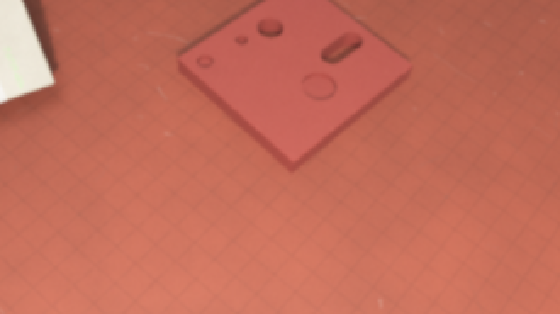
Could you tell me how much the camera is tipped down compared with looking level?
~58 degrees
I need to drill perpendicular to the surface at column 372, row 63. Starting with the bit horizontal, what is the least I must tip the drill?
~90 degrees
